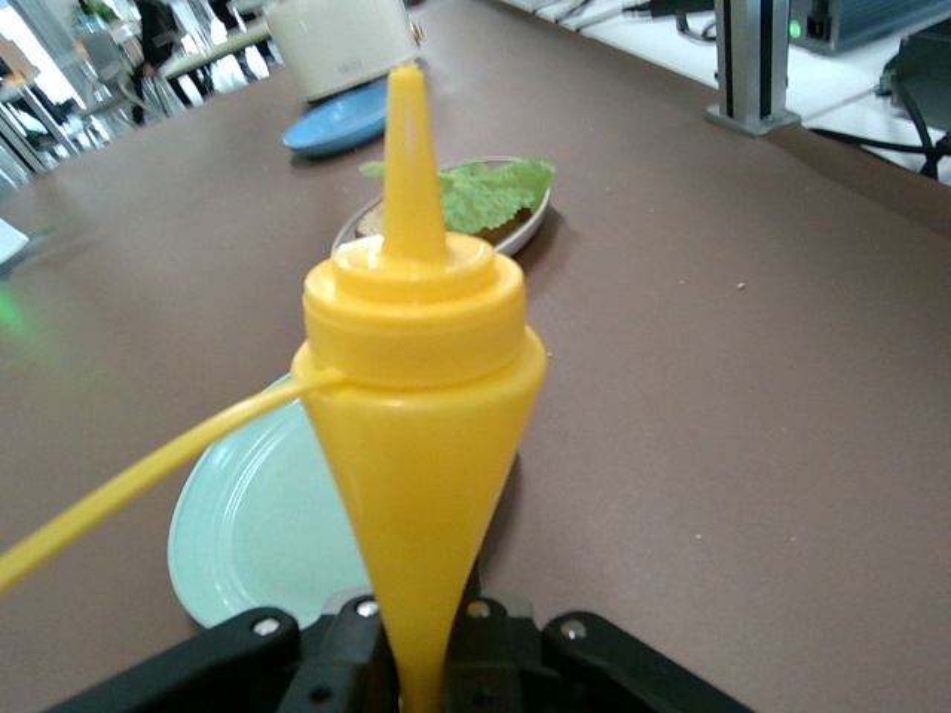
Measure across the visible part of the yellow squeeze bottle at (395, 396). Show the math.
True size ≈ 4.2 cm
Endpoints: (312, 424), (542, 349)
Apparent size = sqrt((542 - 312)^2 + (424 - 349)^2) = 242 px
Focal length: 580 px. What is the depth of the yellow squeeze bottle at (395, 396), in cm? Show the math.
Distance = focal length * true size / apparent size = 580 * 4.2 / 242 = 10.1 cm
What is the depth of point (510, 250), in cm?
43.6
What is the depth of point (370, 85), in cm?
98.4
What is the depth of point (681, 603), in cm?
22.8
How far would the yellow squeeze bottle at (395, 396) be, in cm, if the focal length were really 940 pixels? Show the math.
Distance = focal length * true size / apparent size = 940 * 4.2 / 242 = 16.3 cm
